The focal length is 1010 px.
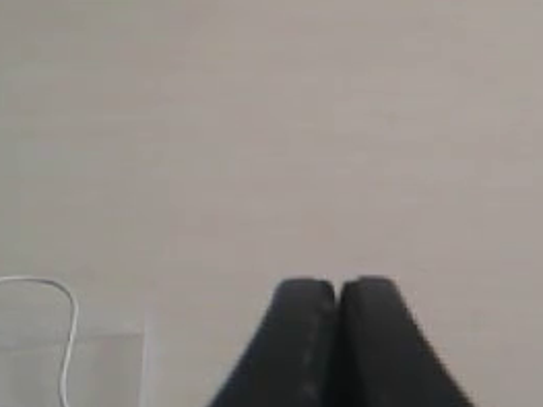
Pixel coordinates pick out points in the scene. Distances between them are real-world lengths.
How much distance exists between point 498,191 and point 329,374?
1.291ft

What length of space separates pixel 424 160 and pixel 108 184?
0.154 m

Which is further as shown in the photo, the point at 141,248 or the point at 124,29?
the point at 124,29

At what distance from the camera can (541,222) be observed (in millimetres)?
457

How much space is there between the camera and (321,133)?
1.724 feet

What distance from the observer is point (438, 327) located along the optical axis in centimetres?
40.8

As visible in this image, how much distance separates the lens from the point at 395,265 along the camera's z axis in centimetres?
43.8

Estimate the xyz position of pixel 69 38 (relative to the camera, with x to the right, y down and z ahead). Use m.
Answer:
(-0.124, -0.101, 0.626)

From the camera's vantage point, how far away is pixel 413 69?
1.879 ft

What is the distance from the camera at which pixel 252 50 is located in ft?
1.973

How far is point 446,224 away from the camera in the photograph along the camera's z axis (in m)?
0.459

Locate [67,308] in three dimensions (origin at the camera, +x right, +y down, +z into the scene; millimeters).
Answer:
(-83, 42, 430)

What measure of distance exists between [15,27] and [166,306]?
288 millimetres

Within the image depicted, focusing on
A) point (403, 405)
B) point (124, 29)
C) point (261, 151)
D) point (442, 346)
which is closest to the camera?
point (403, 405)

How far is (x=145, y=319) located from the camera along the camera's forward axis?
423mm

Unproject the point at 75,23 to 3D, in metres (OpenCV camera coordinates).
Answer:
(-0.124, -0.114, 0.644)

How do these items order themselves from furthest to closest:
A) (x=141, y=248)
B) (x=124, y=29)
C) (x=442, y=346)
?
(x=124, y=29)
(x=141, y=248)
(x=442, y=346)

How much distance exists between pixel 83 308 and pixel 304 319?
33.4 cm

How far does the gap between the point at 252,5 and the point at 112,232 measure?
23.9 cm

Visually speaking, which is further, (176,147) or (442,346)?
(176,147)

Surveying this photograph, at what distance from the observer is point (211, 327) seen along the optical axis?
0.416 meters

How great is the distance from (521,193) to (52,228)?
0.708ft

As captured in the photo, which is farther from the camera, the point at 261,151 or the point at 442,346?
the point at 261,151
